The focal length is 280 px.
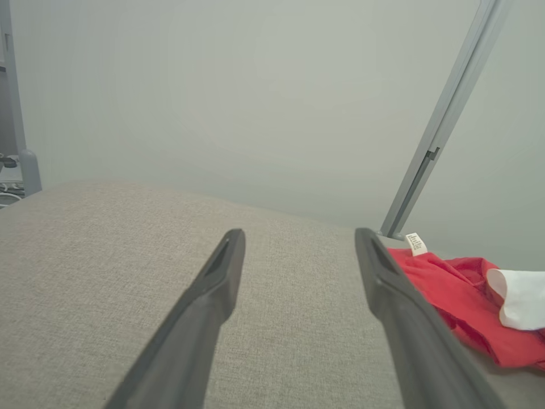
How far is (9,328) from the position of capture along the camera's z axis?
206mm

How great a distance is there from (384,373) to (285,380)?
0.280ft

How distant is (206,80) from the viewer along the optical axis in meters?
0.657

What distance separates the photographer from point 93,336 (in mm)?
210

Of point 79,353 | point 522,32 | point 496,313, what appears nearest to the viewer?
point 79,353

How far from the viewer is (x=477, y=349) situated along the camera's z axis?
24.1cm

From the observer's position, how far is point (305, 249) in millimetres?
364

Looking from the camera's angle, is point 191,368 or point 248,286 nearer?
point 191,368

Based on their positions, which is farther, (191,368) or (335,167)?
(335,167)

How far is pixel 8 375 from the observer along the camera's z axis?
0.582 ft

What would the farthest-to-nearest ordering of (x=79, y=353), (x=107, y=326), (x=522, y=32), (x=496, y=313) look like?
(x=522, y=32) > (x=496, y=313) > (x=107, y=326) > (x=79, y=353)

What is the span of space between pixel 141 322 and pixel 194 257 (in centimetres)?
9.3

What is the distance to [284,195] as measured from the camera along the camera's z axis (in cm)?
75.4

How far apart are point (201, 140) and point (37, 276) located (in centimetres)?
50.9

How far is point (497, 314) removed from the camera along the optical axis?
26.4 centimetres

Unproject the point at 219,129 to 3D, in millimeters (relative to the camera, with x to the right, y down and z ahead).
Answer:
(-125, -179, 698)

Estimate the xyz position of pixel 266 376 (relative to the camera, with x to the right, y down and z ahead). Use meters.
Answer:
(-0.005, 0.128, 0.201)

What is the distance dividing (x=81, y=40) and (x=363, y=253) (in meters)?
0.798

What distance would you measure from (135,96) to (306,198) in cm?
47.3

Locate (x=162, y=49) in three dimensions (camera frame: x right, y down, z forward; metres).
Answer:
(-0.237, -0.334, 0.638)

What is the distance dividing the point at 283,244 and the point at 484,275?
0.829 ft

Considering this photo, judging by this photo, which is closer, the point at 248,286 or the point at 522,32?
the point at 248,286

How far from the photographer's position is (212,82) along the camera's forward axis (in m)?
0.656
